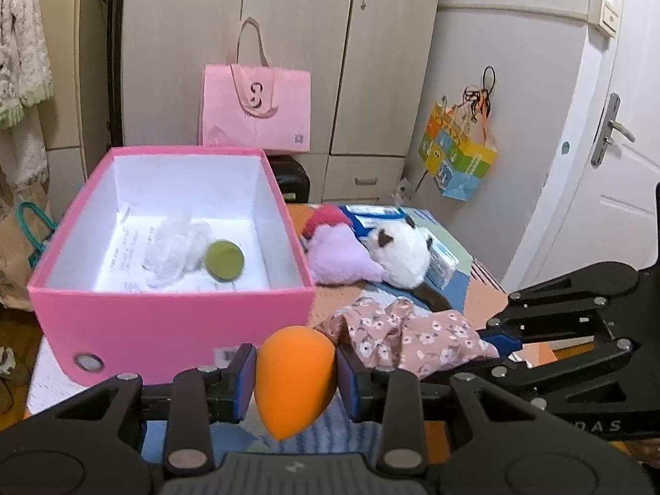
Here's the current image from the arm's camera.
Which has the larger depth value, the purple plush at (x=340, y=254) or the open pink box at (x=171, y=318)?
The purple plush, it's more distant.
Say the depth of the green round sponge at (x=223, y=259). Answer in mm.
About 403 millimeters.
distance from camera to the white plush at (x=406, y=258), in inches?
16.4 inches.
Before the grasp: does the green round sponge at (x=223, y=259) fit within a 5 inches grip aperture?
yes
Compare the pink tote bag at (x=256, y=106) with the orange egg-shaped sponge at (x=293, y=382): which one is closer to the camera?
Going with the orange egg-shaped sponge.
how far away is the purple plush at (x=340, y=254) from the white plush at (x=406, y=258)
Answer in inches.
3.1 inches
